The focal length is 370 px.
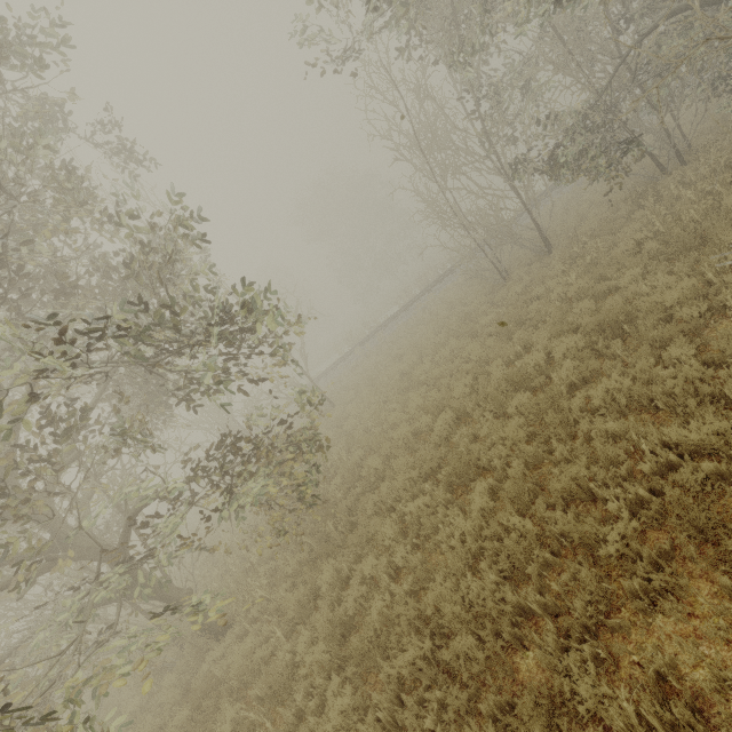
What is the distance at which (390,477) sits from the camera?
8.84 metres

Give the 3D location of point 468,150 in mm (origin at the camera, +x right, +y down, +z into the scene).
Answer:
(3688, -7768, 13188)

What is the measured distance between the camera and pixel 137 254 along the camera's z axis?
5.94 metres

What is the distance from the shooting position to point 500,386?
8.23 meters

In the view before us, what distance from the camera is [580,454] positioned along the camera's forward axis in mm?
5430

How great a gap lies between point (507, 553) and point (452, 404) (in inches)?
177

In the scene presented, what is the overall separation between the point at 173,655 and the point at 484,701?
28.4 feet

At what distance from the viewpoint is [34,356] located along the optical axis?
3225 millimetres

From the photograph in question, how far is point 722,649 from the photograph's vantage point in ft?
10.2

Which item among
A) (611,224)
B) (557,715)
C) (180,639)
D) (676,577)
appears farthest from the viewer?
(611,224)

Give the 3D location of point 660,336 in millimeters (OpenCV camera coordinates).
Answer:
(5083, -503, 6316)

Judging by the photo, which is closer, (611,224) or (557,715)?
(557,715)

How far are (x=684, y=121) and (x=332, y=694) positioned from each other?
23.4 meters

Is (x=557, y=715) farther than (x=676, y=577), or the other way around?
(x=676, y=577)

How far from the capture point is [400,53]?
33.6 feet

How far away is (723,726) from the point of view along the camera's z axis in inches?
109

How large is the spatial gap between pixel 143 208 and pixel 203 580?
11.0 meters

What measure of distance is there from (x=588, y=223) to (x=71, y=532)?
53.5 ft

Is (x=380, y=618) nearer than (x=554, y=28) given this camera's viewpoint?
Yes

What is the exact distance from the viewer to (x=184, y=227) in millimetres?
4914

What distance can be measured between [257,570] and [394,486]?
421 cm

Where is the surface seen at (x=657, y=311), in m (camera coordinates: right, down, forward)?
(5.39, -1.01, 6.78)

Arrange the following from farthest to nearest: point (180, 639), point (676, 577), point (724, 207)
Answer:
point (180, 639), point (724, 207), point (676, 577)
